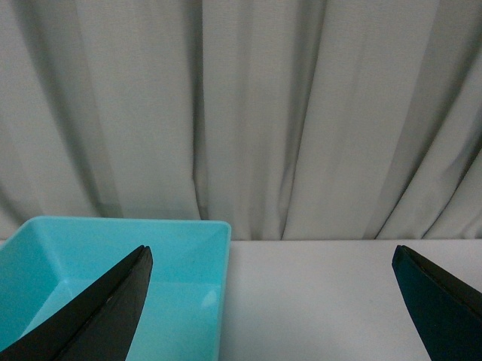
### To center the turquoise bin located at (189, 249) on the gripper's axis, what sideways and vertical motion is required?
Go 7.2 cm left and 18.7 cm down.

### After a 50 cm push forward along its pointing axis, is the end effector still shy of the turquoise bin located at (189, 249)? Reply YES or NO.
NO.

